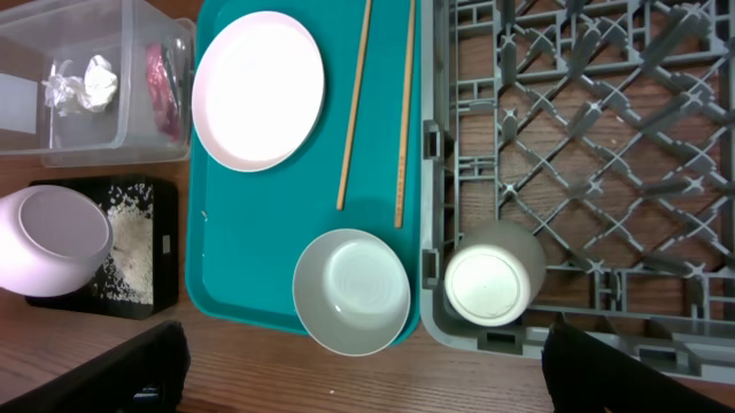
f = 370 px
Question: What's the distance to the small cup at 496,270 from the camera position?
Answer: 23.9 cm

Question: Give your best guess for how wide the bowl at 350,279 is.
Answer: 11.5 cm

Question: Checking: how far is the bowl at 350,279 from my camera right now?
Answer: 39.2 cm

